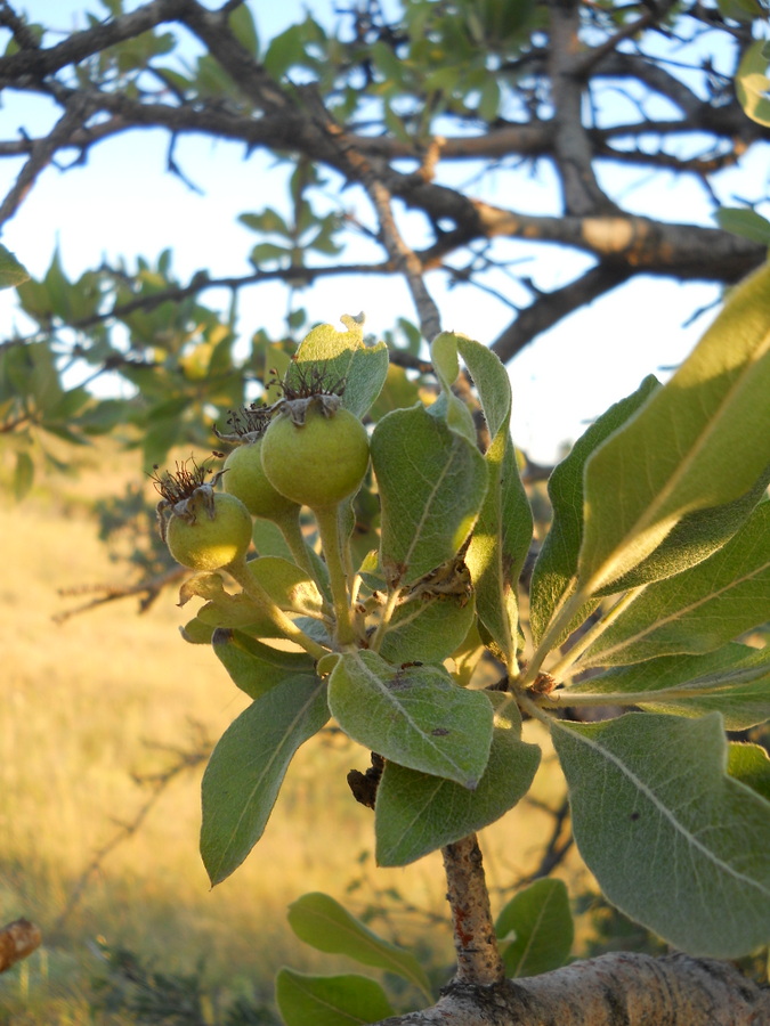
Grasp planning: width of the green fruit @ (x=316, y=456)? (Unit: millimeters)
Close to 15 mm.
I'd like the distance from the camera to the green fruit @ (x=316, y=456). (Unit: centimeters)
Roughly 18.5 cm from the viewpoint.
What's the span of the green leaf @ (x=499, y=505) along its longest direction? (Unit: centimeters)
Somewhere around 4.7 cm.
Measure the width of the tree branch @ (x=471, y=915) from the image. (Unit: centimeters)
I'd estimate 0.6 cm.
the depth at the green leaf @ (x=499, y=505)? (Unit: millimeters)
I'd say 201 mm.
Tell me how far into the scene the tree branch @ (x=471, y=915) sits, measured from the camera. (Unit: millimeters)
203 mm.
